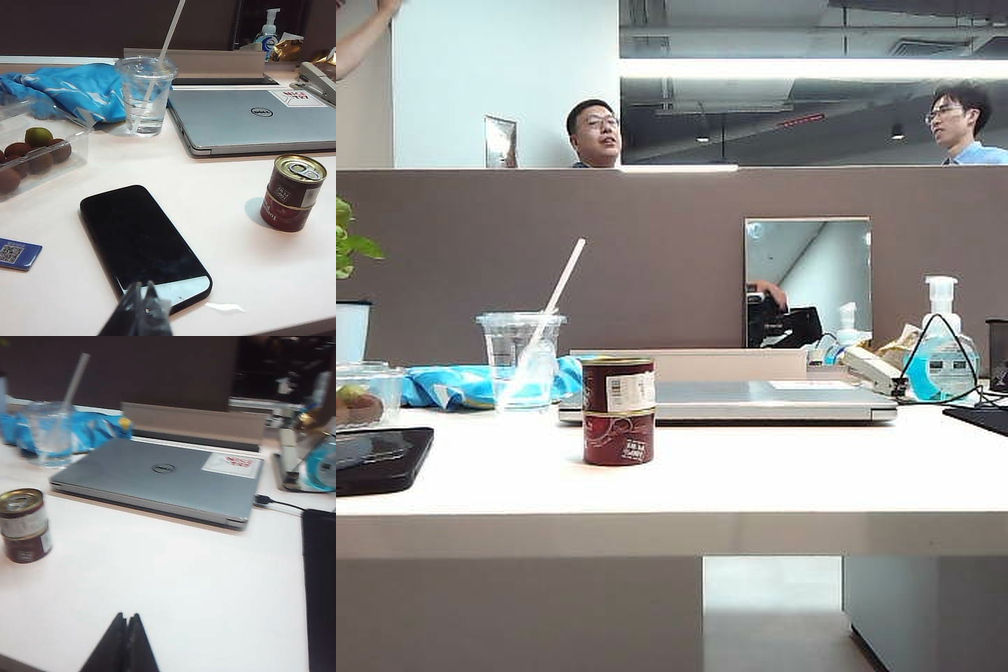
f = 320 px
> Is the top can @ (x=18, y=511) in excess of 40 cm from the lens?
no
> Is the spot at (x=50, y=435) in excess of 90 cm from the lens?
no
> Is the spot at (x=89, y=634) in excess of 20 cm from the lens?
yes
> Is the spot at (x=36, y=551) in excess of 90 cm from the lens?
no
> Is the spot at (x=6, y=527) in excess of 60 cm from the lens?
no
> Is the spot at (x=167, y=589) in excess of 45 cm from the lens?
no
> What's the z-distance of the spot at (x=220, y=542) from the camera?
roughly 41.9 cm
